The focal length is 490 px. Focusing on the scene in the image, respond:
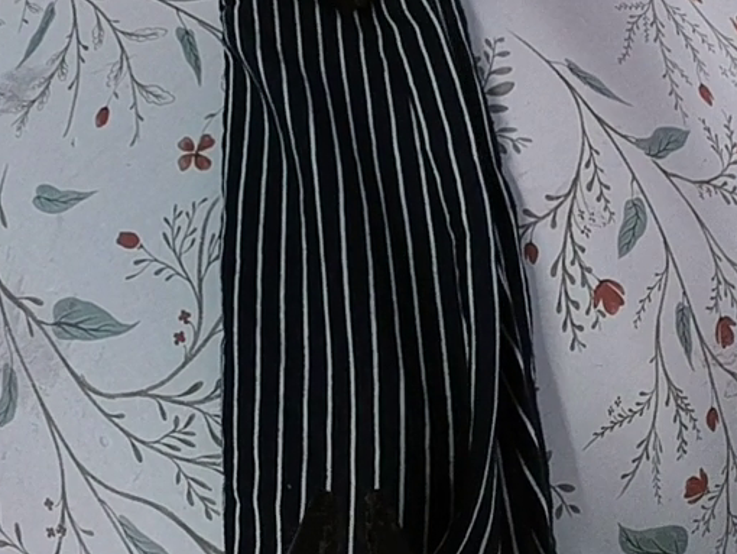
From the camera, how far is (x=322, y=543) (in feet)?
0.245

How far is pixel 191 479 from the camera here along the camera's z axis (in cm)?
13.2

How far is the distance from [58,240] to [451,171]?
131mm

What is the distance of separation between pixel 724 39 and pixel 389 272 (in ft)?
0.645

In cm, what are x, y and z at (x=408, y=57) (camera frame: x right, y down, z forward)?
(1.3, -7.0, 14.6)

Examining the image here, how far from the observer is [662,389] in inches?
5.57

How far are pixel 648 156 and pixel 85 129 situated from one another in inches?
8.02

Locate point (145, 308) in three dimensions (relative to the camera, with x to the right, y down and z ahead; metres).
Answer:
(-0.069, 0.010, 0.141)

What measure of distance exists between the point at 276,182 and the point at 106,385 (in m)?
0.083

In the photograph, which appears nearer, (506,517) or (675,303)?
(506,517)

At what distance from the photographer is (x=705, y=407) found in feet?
0.461

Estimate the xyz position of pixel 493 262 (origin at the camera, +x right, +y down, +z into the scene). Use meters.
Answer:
(0.036, -0.004, 0.138)

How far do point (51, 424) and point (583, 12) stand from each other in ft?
0.815

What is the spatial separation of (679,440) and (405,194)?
124mm

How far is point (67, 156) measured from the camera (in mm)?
149

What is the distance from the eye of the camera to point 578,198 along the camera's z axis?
15.2 centimetres

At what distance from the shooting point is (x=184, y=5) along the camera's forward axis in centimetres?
16.1

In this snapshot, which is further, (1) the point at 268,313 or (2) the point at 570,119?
(2) the point at 570,119

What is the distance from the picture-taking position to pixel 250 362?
5.33 inches

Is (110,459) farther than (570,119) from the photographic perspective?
No

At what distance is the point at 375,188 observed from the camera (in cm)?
14.1
